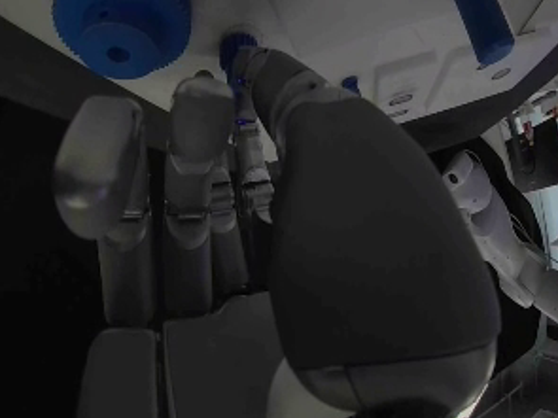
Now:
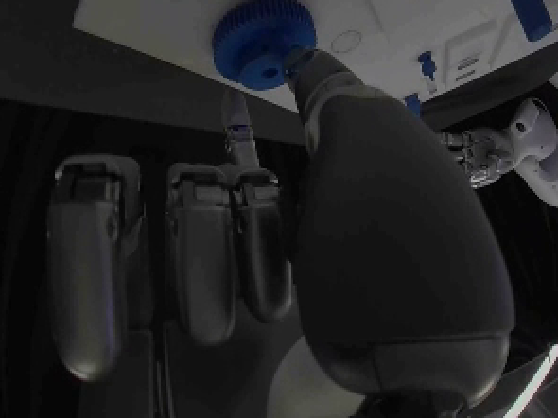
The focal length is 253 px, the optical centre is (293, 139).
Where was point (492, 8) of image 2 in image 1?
[432, 31]
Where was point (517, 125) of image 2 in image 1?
[449, 176]
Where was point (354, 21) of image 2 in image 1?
[247, 8]
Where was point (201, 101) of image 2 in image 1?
[73, 84]
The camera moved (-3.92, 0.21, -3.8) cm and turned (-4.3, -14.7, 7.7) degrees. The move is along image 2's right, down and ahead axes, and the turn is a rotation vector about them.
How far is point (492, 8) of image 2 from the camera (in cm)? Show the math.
Match in image 1: (432, 31)
Lens distortion: too large to triangulate
Estimated depth ≈ 16.0 cm
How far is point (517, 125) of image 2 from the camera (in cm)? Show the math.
Match in image 1: (449, 176)
Lens distortion: too large to triangulate
Estimated depth ≈ 35.0 cm
